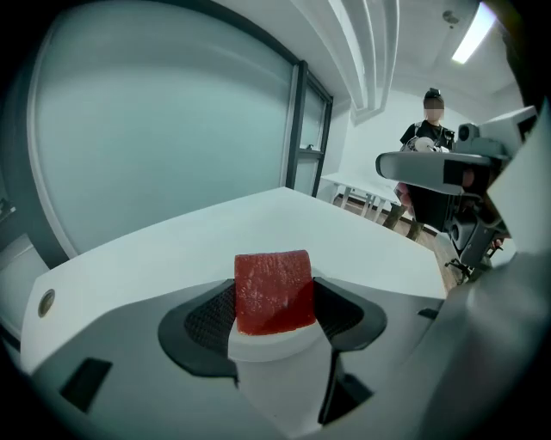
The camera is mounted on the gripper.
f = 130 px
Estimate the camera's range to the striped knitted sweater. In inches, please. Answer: I can't find the striped knitted sweater in this picture.
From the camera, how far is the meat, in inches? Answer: 3.2 inches
